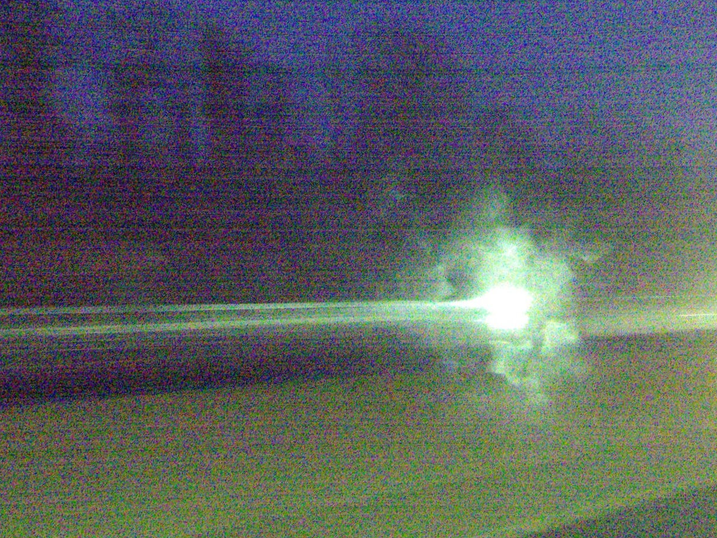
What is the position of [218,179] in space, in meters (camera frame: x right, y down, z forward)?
(-9.61, -5.95, 41.53)

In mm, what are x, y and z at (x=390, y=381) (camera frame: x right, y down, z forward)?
(176, 579, 3125)

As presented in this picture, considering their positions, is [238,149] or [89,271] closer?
[89,271]

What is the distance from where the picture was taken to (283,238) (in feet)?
139

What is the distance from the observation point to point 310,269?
4329 cm

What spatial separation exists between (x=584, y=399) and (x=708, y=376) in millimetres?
1363

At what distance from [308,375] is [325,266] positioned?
41.5 meters

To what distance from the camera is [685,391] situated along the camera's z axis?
4.18 m

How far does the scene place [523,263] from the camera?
54.4m

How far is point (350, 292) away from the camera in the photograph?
42192mm

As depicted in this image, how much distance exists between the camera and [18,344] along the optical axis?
16.0m

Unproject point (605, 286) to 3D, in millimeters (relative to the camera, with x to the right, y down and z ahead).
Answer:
(25660, 1715, 58234)

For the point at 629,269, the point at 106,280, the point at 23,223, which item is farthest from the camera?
the point at 629,269

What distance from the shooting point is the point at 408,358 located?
12.8ft

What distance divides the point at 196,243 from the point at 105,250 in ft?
19.0

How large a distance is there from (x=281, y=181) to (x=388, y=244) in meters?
10.2

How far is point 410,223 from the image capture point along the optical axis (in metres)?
56.9

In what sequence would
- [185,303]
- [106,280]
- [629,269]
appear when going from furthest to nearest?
[629,269] > [106,280] > [185,303]

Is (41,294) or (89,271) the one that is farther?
(89,271)

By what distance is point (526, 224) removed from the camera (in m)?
59.2

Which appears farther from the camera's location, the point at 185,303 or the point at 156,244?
the point at 156,244

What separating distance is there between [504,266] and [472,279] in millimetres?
5216

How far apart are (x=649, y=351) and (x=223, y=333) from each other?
50.3 feet
